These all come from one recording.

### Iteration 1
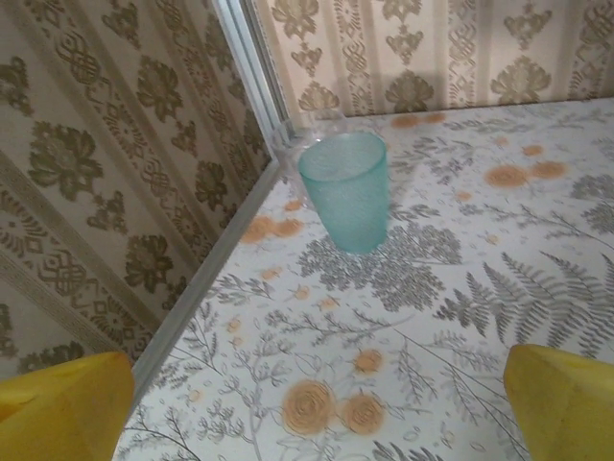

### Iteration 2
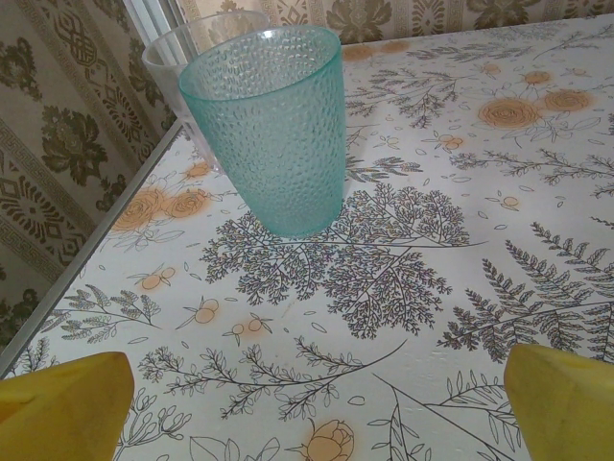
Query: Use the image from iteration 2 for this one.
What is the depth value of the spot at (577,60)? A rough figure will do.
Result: 30 centimeters.
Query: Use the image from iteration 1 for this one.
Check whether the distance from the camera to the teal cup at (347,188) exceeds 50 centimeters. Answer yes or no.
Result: no
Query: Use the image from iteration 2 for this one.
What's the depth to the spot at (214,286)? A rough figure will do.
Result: Close to 21 centimeters.
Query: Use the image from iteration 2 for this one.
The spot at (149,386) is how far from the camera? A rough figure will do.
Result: Close to 18 centimeters.
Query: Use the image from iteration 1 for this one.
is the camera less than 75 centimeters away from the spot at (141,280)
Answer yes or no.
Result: yes
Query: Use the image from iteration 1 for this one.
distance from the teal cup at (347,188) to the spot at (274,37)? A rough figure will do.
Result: Straight line: 36 centimeters.
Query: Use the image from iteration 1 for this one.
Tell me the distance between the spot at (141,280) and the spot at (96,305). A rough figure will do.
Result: Just about 6 centimeters.
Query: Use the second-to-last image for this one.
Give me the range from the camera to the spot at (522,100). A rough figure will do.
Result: Approximately 49 centimeters.
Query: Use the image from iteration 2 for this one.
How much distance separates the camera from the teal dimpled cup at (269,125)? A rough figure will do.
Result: 16 centimeters or so.
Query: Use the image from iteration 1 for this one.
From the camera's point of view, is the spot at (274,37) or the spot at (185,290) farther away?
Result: Farther: the spot at (274,37)
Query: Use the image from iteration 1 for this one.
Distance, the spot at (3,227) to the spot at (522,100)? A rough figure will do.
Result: approx 58 centimeters
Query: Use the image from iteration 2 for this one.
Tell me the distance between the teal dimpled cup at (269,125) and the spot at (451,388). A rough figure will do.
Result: 13 centimeters
